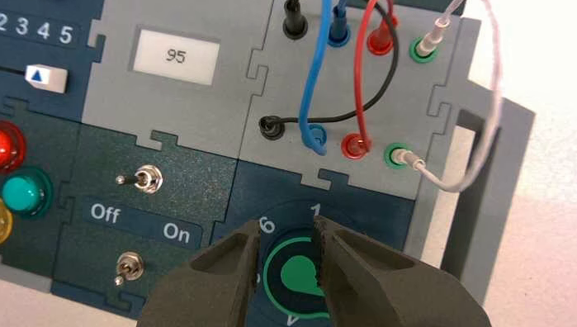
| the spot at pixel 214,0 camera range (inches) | 7.7 |
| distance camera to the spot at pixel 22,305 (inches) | 8.2 |
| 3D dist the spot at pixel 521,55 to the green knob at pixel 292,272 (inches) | 6.4 |
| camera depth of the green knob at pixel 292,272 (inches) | 6.8 |
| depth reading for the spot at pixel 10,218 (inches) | 8.0 |
